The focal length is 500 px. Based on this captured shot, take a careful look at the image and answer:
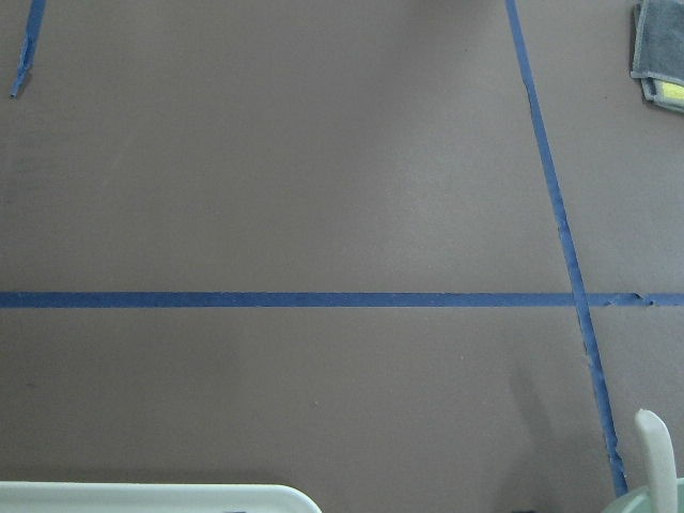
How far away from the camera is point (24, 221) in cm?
31.3

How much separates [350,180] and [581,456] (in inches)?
9.57

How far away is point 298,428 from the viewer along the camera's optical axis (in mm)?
299

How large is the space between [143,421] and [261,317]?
0.090m

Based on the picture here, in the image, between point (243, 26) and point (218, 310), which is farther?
point (243, 26)

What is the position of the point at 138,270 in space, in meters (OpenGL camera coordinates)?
(-0.129, -0.007, -0.315)

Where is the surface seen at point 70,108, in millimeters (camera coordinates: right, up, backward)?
(-190, 105, -346)

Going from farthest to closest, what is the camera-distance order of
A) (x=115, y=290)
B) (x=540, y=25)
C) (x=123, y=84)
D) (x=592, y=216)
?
1. (x=540, y=25)
2. (x=592, y=216)
3. (x=123, y=84)
4. (x=115, y=290)

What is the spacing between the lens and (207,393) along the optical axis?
0.297 metres

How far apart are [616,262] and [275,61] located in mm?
306

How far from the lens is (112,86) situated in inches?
14.09

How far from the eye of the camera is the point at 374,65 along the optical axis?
0.406 metres

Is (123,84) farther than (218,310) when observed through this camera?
Yes

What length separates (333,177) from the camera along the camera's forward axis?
36.3 cm

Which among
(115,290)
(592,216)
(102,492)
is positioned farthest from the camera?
(592,216)

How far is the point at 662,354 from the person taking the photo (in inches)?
14.13

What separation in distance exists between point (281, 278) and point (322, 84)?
16.3 centimetres

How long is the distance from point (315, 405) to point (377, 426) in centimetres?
4.1

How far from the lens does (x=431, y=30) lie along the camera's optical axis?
1.411 ft

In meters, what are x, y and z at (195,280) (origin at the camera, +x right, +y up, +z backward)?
(-0.095, -0.014, -0.319)

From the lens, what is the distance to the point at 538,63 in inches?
17.27

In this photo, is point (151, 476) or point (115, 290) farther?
point (115, 290)

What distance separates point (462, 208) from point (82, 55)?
0.301 metres
